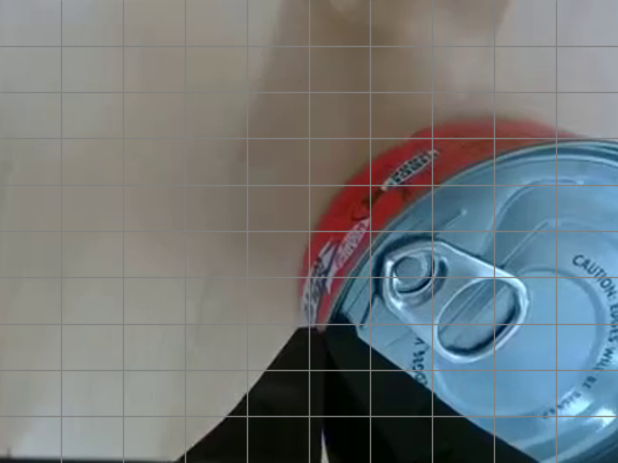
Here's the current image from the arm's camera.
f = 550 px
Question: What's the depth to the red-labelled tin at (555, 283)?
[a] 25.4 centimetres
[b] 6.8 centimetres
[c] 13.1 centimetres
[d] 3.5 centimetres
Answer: c

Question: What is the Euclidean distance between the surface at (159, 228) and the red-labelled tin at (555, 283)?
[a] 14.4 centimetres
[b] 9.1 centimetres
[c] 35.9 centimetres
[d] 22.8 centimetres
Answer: b

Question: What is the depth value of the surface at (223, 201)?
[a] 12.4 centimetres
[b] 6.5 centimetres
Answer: a

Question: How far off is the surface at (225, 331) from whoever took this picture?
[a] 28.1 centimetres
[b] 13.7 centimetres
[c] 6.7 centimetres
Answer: b

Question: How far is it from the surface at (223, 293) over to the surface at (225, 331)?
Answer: 1.1 centimetres

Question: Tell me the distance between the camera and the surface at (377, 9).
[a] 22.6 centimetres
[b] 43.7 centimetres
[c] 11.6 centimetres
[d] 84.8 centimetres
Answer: c

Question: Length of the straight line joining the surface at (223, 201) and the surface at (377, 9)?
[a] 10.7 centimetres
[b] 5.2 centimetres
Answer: b

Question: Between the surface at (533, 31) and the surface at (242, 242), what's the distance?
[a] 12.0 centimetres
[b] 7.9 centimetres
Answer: b

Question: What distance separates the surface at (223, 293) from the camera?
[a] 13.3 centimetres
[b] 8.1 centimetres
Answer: a

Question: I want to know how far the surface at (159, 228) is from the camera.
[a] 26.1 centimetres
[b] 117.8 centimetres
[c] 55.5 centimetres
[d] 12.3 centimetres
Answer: d

